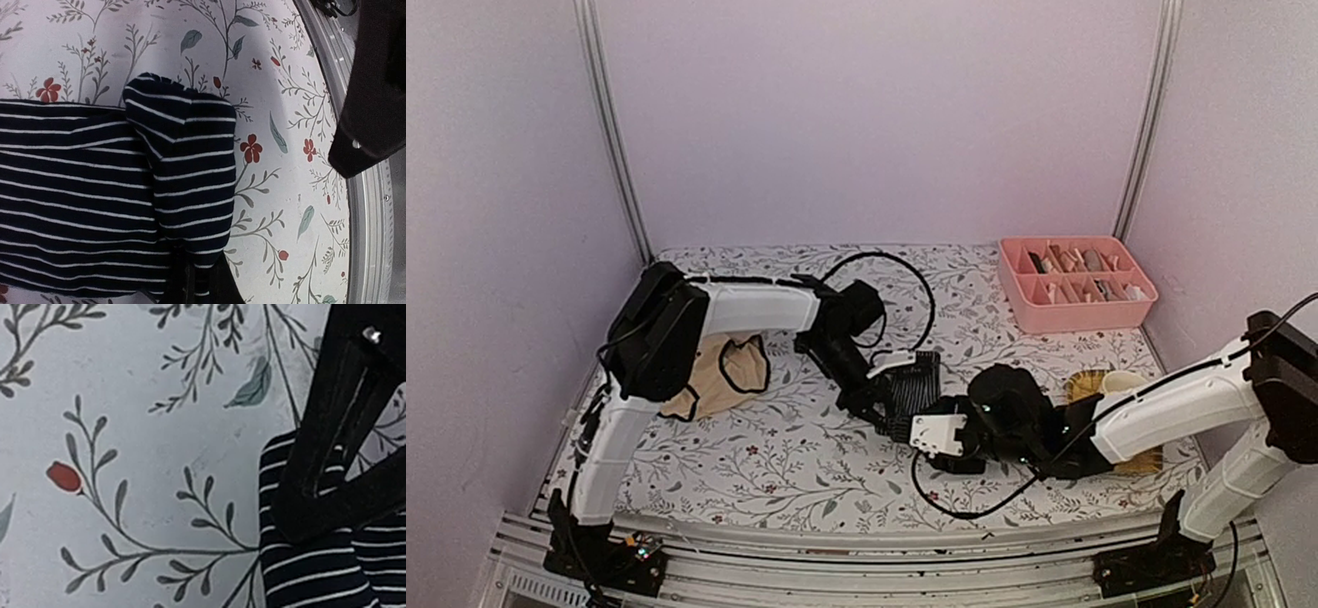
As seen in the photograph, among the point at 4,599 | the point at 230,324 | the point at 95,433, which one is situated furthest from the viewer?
the point at 230,324

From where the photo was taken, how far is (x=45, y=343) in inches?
6.14

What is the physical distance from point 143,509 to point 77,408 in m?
0.036

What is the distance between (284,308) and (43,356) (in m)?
0.098

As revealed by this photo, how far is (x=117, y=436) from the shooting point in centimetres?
16.0

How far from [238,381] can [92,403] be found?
5.4 cm

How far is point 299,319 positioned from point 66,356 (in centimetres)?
9.6

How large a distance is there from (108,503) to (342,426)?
0.073 meters

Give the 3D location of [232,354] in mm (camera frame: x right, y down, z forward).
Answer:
(10, -36, 184)

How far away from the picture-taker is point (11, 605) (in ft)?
0.443

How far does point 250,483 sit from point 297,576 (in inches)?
1.53

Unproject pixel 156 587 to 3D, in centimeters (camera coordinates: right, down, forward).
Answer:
(-1.5, 3.9, 15.4)

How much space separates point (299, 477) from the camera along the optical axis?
0.491 feet

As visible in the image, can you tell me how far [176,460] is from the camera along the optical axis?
166 mm

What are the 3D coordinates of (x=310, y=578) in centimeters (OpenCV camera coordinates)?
(3.1, 3.6, 14.8)

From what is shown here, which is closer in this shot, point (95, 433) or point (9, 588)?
point (9, 588)

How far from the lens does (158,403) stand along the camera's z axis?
16.8 cm

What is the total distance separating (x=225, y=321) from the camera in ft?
0.613

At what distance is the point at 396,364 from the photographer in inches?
4.95

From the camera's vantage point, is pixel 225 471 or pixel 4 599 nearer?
pixel 4 599

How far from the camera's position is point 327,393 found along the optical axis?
0.142m

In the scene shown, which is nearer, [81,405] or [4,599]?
[4,599]

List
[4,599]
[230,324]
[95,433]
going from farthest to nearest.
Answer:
1. [230,324]
2. [95,433]
3. [4,599]
